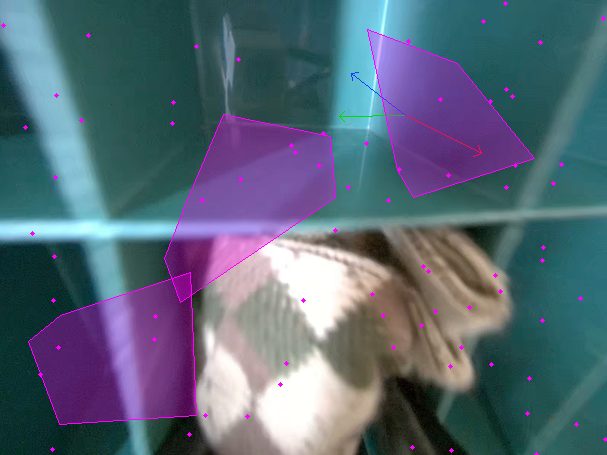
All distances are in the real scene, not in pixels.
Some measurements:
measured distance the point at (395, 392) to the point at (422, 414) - 0.8 cm
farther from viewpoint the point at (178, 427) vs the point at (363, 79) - The point at (363, 79)
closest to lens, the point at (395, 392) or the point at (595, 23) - The point at (595, 23)
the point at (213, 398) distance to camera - 6.2 cm
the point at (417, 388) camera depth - 7.3 cm
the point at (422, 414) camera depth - 6.5 cm
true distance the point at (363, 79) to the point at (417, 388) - 12.1 cm
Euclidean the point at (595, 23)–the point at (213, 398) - 10.4 cm
